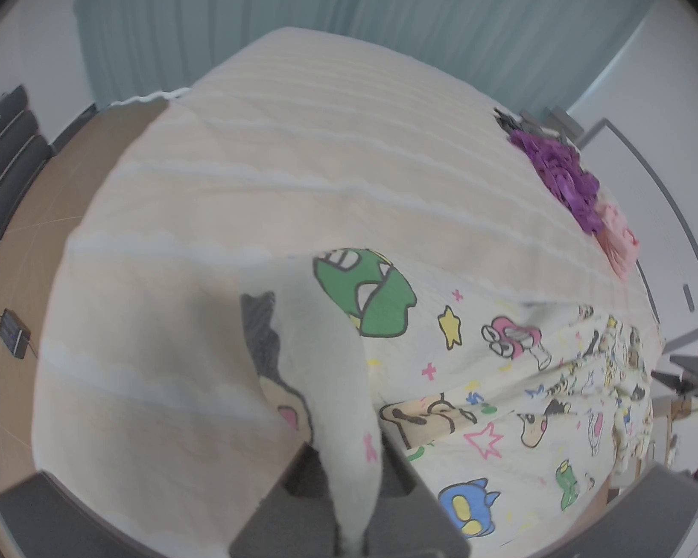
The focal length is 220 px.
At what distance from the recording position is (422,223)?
169 mm

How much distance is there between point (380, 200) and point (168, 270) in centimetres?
15.1

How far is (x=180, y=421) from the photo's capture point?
0.071m

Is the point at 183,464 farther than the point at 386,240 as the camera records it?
No

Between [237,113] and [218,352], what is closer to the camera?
[218,352]

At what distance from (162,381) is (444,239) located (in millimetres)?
203

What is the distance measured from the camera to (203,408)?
78mm

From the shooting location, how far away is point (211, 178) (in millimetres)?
138

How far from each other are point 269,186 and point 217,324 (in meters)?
0.101

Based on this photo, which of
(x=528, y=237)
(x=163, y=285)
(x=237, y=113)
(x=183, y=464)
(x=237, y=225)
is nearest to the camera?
(x=183, y=464)

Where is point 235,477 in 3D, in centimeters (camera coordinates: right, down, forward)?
(-5.0, 8.5, 6.7)

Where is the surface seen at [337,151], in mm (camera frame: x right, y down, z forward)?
(-10, -114, 185)

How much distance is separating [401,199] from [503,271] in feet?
0.364

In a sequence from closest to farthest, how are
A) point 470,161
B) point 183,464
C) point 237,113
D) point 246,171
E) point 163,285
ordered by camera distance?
point 183,464
point 163,285
point 246,171
point 237,113
point 470,161

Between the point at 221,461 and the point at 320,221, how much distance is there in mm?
143

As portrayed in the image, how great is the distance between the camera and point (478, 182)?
236mm

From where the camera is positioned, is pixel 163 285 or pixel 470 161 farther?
pixel 470 161

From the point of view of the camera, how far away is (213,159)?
0.147 m

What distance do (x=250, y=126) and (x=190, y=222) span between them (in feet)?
0.403

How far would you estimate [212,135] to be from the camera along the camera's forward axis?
0.160 metres

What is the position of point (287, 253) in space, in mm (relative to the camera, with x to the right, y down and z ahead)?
(-36, -15, 126)

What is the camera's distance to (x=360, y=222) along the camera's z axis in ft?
0.499

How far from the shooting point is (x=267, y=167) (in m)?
0.155
